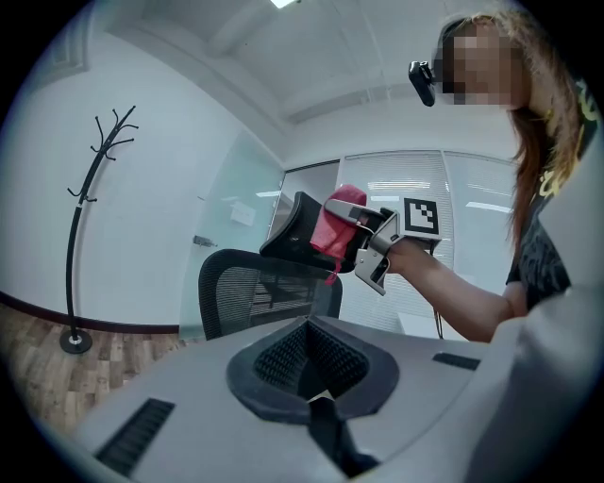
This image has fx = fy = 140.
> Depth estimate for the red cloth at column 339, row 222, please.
238 millimeters
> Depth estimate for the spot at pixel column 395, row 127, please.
1272 millimeters
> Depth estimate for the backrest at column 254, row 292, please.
315 millimeters
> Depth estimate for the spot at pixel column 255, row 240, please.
1739 millimeters
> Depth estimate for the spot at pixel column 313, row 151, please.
1824 millimeters
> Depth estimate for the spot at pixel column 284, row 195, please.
1994 millimeters
